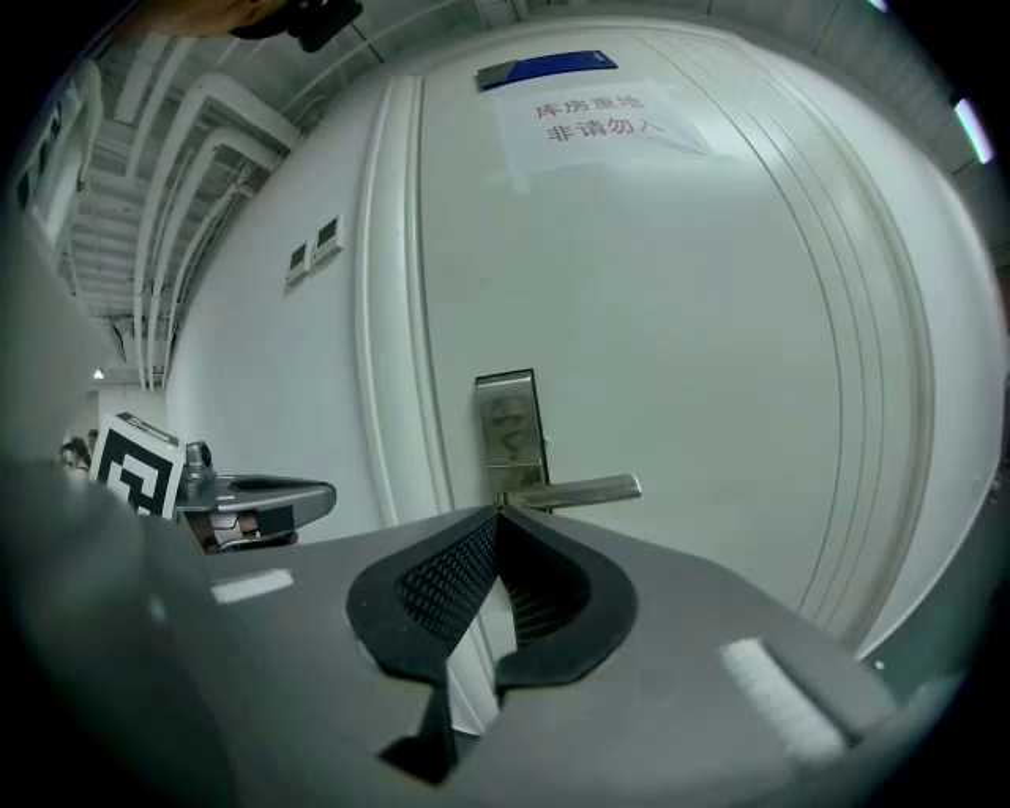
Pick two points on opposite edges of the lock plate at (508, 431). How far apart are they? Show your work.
True size ≈ 6.8 cm
Edges: (481, 440), (542, 431)
Size in the image = sqrt((542 - 481)^2 + (440 - 431)^2) = 62 px
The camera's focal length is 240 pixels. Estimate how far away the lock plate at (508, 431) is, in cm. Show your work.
Distance from the camera = focal length * true size / size in the image = 240 * 6.8 / 62 = 26.3 cm
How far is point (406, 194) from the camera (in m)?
0.293
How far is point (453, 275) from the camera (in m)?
0.275
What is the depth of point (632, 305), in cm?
22.3
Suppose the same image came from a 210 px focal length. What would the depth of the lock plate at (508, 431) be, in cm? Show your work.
Distance from the camera = focal length * true size / size in the image = 210 * 6.8 / 62 = 23.0 cm
